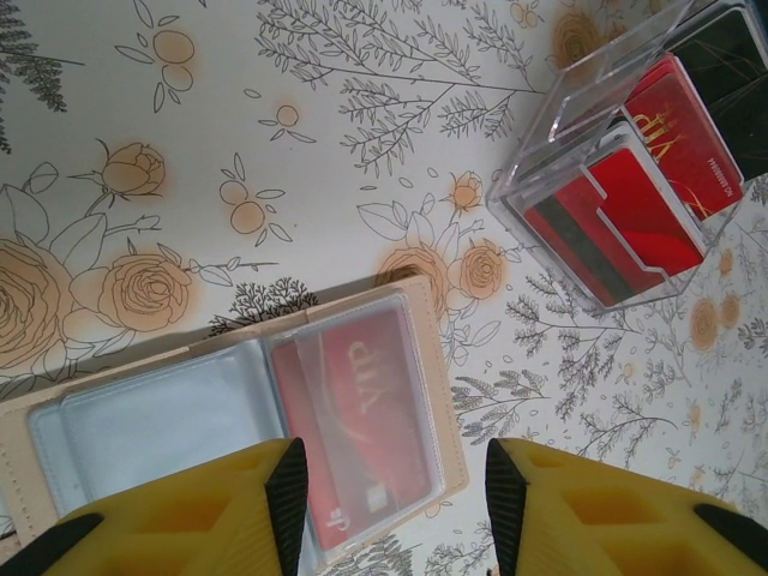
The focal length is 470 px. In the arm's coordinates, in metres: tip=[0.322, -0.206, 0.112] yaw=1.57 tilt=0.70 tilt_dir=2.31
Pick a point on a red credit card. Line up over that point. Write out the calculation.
Red credit card: at (665, 107)
Spot straight below the gripper: (267, 386)
Gap right in the image ≈ 0.170 m
Gap up in the image ≈ 0.117 m
Image right, in the arm's axes = (cos(yaw), sin(yaw)) = (cos(1.57), sin(1.57)) = (0.001, 1.000)
Image up, in the arm's axes = (-sin(yaw), cos(yaw)) = (-1.000, 0.001)
Move = gap right × image right + gap up × image up = 0.170 × (0.001, 1.000) + 0.117 × (-1.000, 0.001) = (-0.117, 0.170) m
Goal = tip + move = (0.322, -0.206) + (-0.117, 0.170) = (0.205, -0.036) m
Distance to move = √((-0.117)² + 0.170²) = 0.206 m
Lined up before moving (within 0.02 m)? 0.206 ≥ 0.02, so no
